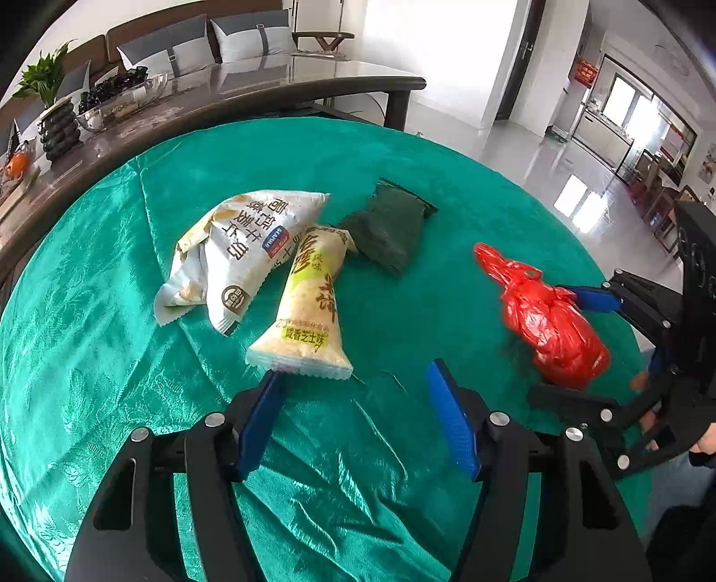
Distance of the spot at pixel (329,384) from the lens? Use a full sentence. Answer: The distance between the lens and the spot at pixel (329,384) is 0.124 meters.
The spot at pixel (458,438) or the yellow snack packet @ (308,309): which one is nearer the camera? Use a full sentence. Answer: For the spot at pixel (458,438) versus the yellow snack packet @ (308,309), closer to the camera is the spot at pixel (458,438).
From the camera's point of view, is the spot at pixel (522,254) or the spot at pixel (161,408) farther away? Use a full sentence. Answer: Depth comparison of the spot at pixel (161,408) and the spot at pixel (522,254): the farther is the spot at pixel (522,254).
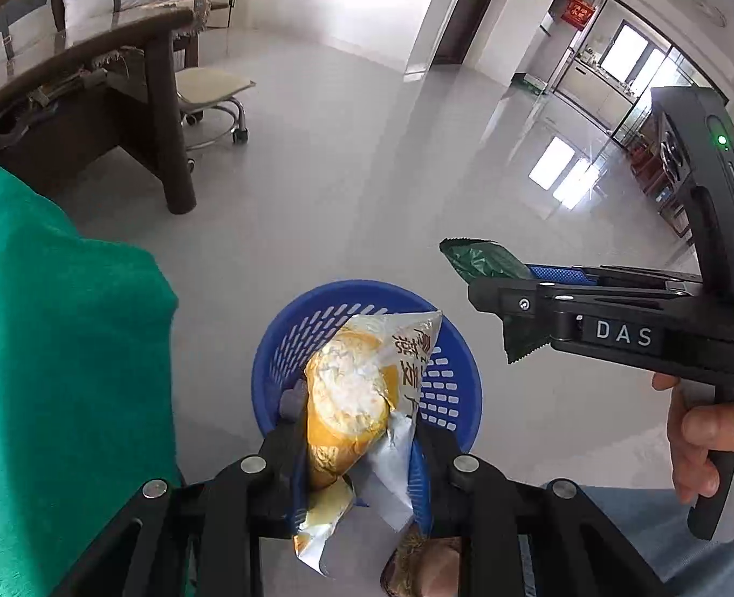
Distance of the spot at pixel (122,110) from the lens? Use a full sentence. Answer: The distance between the lens and the spot at pixel (122,110) is 0.538 meters.
The crinkly yellow-and-white snack packet @ (362,389) or the spot at pixel (556,109): which one is nearer the camera? Use a full sentence. Answer: For the crinkly yellow-and-white snack packet @ (362,389) versus the spot at pixel (556,109), closer to the camera is the crinkly yellow-and-white snack packet @ (362,389).
From the camera's point of view, is the spot at pixel (198,363) or the spot at pixel (611,156) farther away? Use a full sentence. Answer: Depth comparison of the spot at pixel (611,156) and the spot at pixel (198,363): the farther is the spot at pixel (611,156).
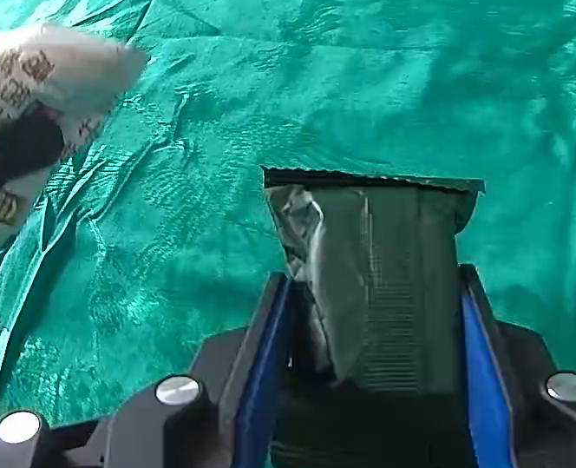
Distance of the dark green wrapper @ (385,265) from the lens? Use a full sentence. Answer: The distance between the lens and the dark green wrapper @ (385,265) is 0.110 meters.
From the camera's point of view, is the spot at pixel (199,237) or the spot at pixel (446,236) farther away? Use a full sentence. Answer: Depth comparison of the spot at pixel (446,236) and the spot at pixel (199,237): the farther is the spot at pixel (199,237).
